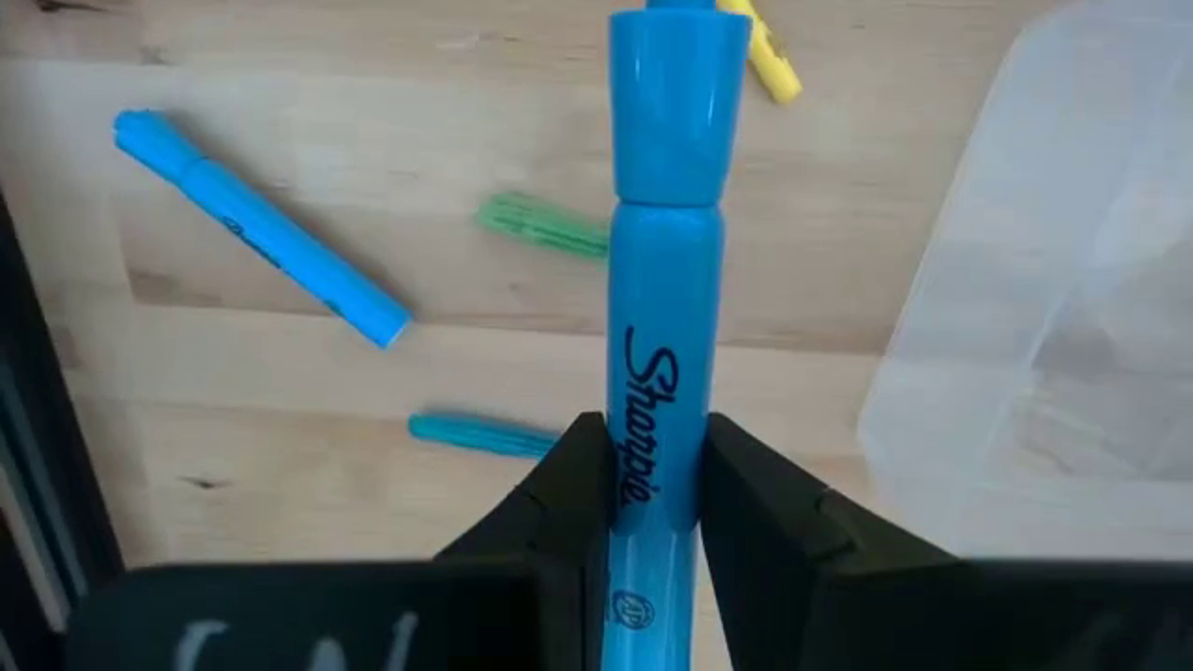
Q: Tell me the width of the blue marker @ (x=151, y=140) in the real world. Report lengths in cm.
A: Looks like 1.6 centimeters.
